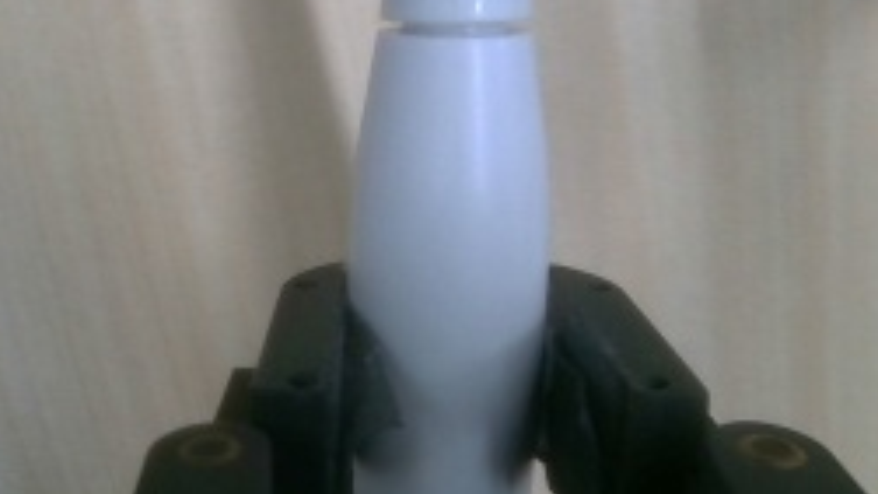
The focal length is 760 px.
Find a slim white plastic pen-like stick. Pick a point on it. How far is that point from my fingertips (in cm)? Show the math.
Where the fingertips would meet: pixel (433, 317), depth: about 11.2 cm
Slim white plastic pen-like stick: pixel (445, 204), depth: about 8.1 cm
Ahead = object depth - fingertip depth = 8.1 - 11.2 = -3.1 cm
Right of the fingertips: about -0.1 cm
Down from the fingertips: about -1.4 cm
Distance = sqrt(ahead^2 + right^2 + down^2) = sqrt((-3.1)^2 + (-0.1)^2 + (-1.4)^2) = 3.4 cm
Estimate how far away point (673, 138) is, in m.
0.14
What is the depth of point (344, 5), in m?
0.13
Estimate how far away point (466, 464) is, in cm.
8.9
